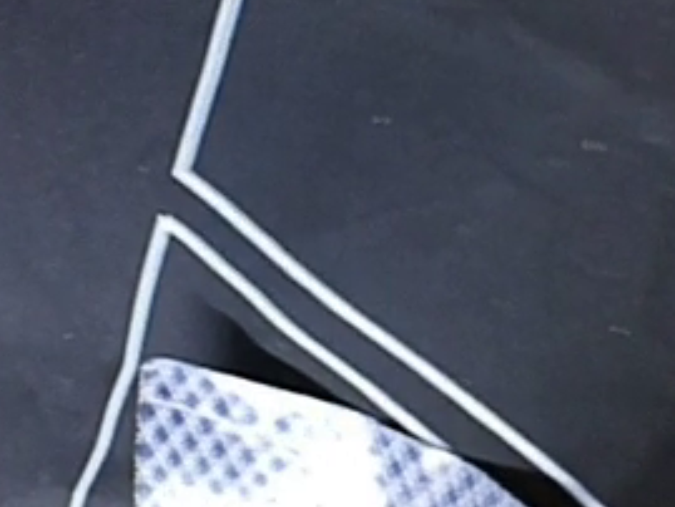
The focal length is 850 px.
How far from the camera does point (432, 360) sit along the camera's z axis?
9.4 cm

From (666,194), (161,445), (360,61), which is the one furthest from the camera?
(161,445)

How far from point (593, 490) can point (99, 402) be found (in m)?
0.087

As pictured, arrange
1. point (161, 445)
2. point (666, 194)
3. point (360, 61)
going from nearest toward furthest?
point (666, 194) → point (360, 61) → point (161, 445)

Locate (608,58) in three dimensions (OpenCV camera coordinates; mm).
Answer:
(25, -18, 75)

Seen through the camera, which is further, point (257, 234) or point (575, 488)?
point (257, 234)

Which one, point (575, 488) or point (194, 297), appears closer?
point (575, 488)

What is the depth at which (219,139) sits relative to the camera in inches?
4.35

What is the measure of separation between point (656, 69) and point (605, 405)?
0.033m

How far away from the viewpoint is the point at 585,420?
83 mm

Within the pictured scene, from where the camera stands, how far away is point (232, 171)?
11.0cm

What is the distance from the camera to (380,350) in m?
0.099

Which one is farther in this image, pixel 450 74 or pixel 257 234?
pixel 257 234

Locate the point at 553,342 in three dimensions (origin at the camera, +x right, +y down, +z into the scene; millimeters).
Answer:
(22, 9, 84)

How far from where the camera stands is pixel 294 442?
106 mm

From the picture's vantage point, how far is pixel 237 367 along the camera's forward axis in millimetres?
116

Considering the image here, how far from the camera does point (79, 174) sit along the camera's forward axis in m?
0.132

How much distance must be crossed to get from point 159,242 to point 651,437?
74mm

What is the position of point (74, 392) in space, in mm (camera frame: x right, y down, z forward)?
(-46, 24, 144)

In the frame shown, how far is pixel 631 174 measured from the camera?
0.076 metres

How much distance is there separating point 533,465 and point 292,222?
0.134 ft

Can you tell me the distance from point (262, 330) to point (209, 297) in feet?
0.034

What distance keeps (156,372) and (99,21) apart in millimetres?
53
